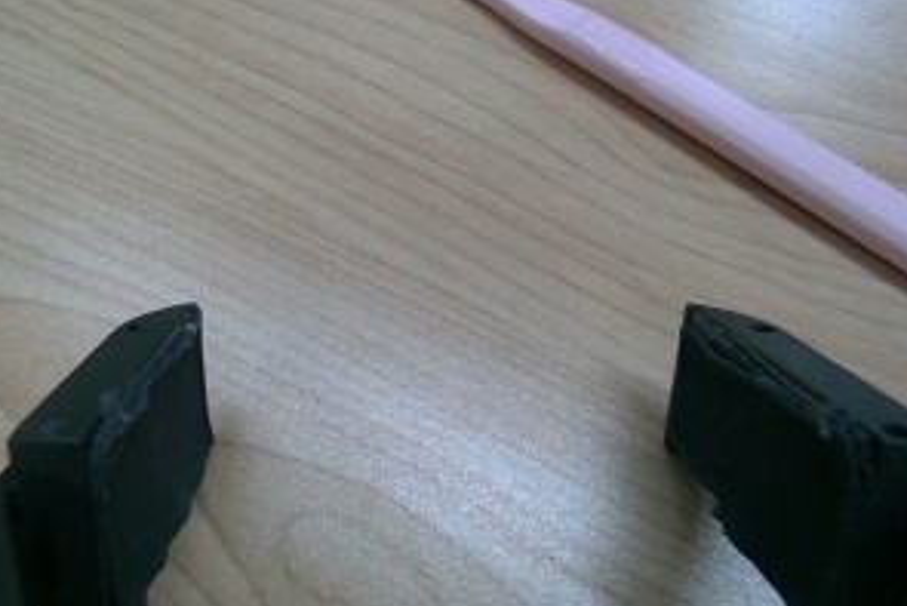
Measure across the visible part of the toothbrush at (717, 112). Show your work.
Real span: about 1.2 cm
Endpoints: (701, 140), (730, 92)
Span in pixels = sqrt((730 - 701)^2 + (140 - 92)^2) = 56 px
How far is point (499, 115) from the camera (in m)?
0.14
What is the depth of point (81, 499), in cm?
6.2
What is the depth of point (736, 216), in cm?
12.5
